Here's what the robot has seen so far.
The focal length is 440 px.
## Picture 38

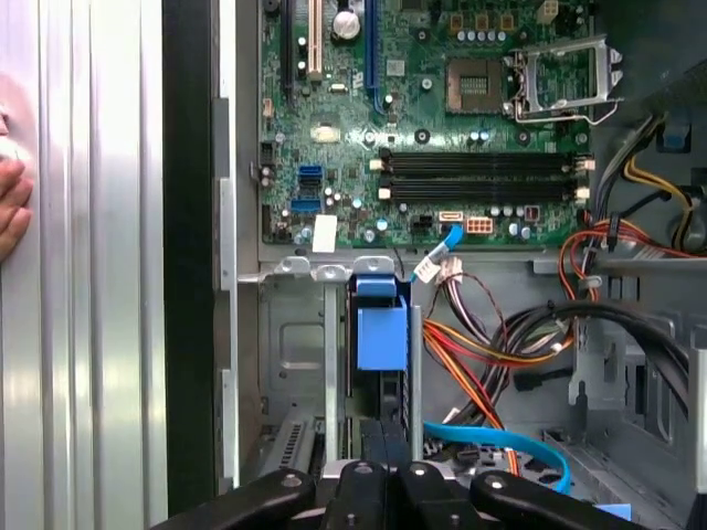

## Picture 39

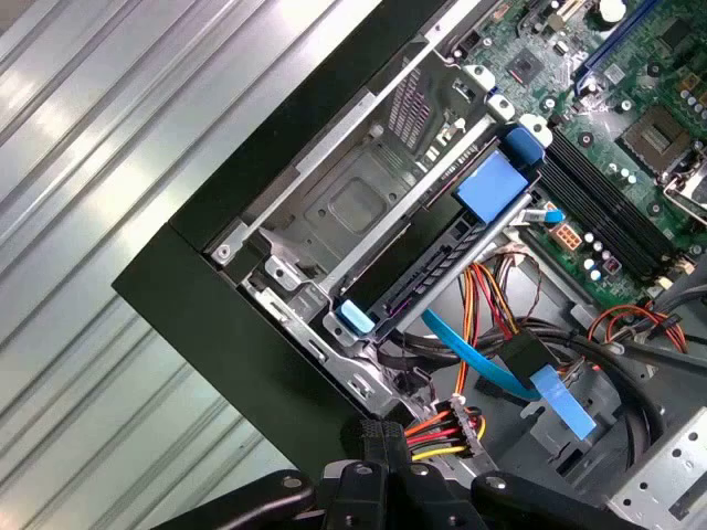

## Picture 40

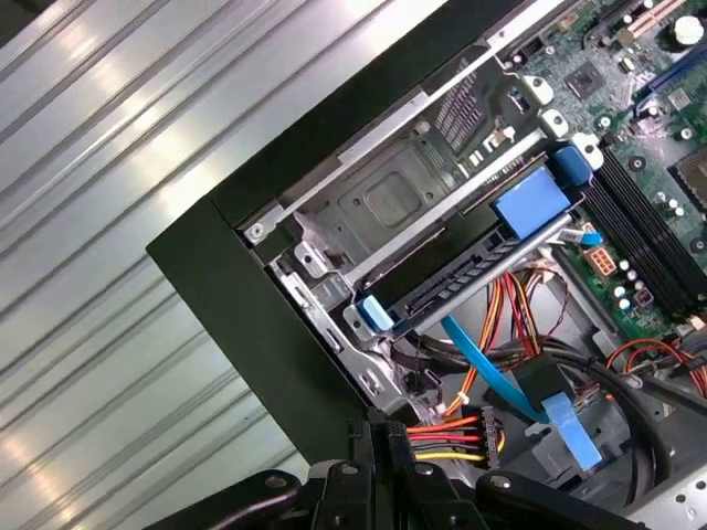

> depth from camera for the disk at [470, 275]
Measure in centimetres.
20.1
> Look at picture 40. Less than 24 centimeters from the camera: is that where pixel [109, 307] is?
No
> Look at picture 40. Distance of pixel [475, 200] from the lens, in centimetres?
19.2
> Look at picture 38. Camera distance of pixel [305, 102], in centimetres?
31.9
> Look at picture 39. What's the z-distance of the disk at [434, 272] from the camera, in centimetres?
20.2
